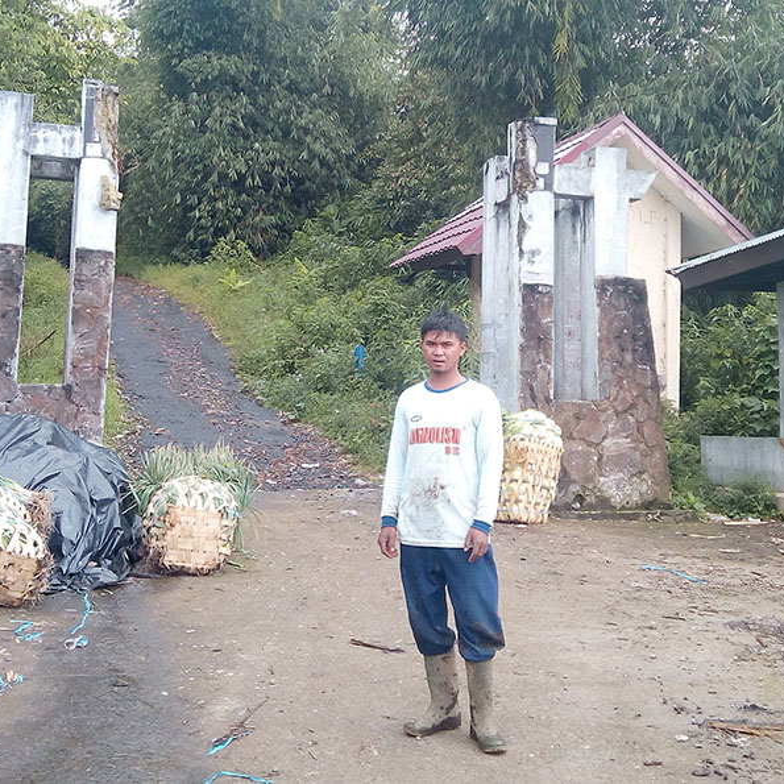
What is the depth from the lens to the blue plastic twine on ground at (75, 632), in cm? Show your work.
Edge pixels: (88, 593), (69, 650)
True size across the line of sight ≈ 29.5 cm
Size in the image = √((88 - 69)² + (650 - 593)²) = 60 px
Focal length ≈ 1080 px
Distance = focal length · true size / size in the image = 1080 · 29.5 / 60 = 531.0 cm
